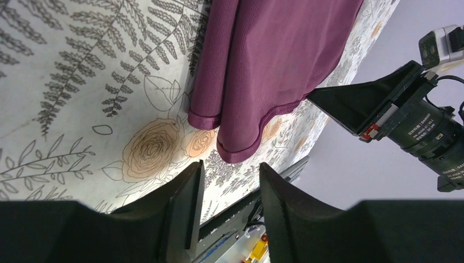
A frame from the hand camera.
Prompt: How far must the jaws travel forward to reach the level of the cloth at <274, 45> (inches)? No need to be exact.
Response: Roughly 3 in.

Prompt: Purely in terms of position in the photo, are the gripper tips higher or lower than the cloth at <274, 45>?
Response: Lower.

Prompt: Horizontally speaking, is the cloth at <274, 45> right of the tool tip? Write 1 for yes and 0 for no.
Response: 1

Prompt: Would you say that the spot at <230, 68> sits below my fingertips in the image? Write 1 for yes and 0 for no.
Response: 0.

